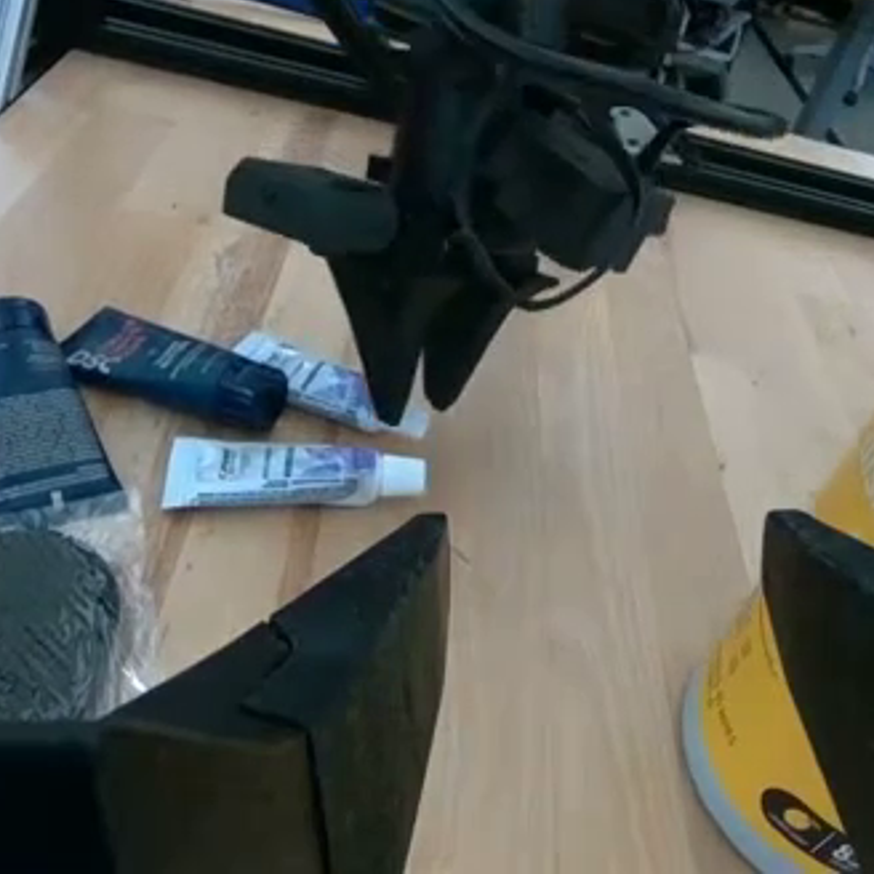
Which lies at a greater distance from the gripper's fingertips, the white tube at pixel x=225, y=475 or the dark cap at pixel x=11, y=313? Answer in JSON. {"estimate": "dark cap"}
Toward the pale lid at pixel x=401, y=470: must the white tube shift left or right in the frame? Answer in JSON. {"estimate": "right"}
